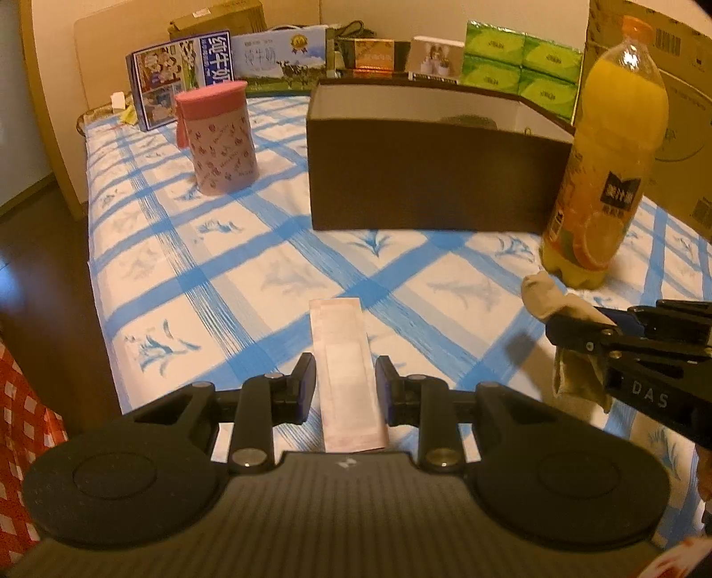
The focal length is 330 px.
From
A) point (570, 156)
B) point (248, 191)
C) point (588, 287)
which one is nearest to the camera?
point (570, 156)

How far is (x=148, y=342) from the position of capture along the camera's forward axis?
23.0cm

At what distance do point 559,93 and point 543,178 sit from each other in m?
0.444

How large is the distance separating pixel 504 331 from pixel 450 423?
0.661 ft

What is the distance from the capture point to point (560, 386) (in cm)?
16.4

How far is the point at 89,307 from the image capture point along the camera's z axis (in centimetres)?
94.8

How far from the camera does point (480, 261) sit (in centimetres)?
30.7

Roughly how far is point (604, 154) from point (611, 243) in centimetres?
8.8

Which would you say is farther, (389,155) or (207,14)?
(207,14)

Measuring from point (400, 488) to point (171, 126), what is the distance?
2.895 feet

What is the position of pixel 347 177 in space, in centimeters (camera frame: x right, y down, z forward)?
(0.0, -9.6, 29.4)

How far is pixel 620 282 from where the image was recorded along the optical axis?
287 mm

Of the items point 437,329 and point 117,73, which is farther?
point 117,73

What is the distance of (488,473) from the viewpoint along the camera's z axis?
51 millimetres

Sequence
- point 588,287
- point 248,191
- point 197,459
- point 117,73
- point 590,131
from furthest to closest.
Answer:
1. point 117,73
2. point 248,191
3. point 588,287
4. point 590,131
5. point 197,459

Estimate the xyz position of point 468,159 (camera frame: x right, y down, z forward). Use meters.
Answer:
(0.112, -0.114, 0.281)

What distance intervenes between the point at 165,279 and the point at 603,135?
41.7cm

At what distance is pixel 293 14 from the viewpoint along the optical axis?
137.1 centimetres

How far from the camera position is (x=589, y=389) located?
144 mm

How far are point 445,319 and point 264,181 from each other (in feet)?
0.984

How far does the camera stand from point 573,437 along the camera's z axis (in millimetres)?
55

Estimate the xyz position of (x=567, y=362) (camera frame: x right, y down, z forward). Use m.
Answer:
(0.134, 0.049, 0.167)

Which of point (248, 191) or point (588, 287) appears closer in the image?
point (588, 287)
